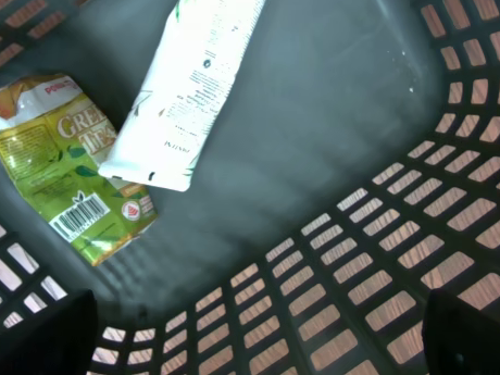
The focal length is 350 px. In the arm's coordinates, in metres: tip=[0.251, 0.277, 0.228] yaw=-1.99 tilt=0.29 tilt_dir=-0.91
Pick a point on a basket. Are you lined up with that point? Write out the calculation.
Basket: pixel (409, 127)
Going straight down, the gripper lands at: (218, 176)
Gap right in the picture ≈ 0.164 m
Gap up in the picture ≈ 0.042 m
Picture right, in the arm's axes = (cos(yaw), sin(yaw)) = (cos(-1.99), sin(-1.99)) = (-0.407, -0.913)
Picture up, in the arm's axes = (-sin(yaw), cos(yaw)) = (0.913, -0.407)
Move = gap right * picture right + gap up * picture up = 0.164 * (-0.407, -0.913) + 0.042 * (0.913, -0.407) = (-0.028, -0.167) m
Goal = tip + move = (0.251, 0.277) + (-0.028, -0.167) = (0.223, 0.110) m
Length of the move = sqrt((-0.028)^2 + (-0.167)^2) = 0.169 m
Lined up (within 0.02 m)? 0.169 >= 0.02, so no
